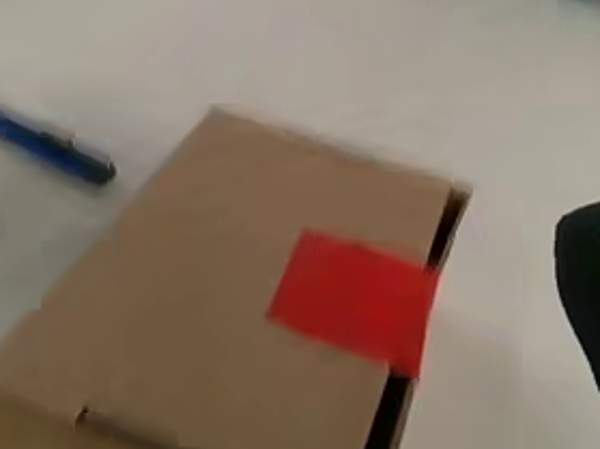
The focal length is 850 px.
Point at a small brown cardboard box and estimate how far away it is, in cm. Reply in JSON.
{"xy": [224, 432], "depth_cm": 18.8}
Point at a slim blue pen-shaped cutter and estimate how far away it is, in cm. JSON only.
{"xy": [11, 125], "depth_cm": 37.4}
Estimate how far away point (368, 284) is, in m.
0.236
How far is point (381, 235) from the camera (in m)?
0.257
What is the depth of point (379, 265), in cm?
24.4
